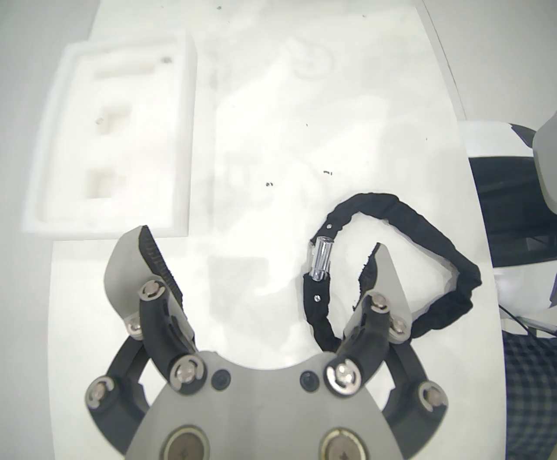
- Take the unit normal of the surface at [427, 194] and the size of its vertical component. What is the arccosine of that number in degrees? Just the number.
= 0
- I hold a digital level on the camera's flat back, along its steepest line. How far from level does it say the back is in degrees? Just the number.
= 12
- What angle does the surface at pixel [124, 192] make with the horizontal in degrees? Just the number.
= 4
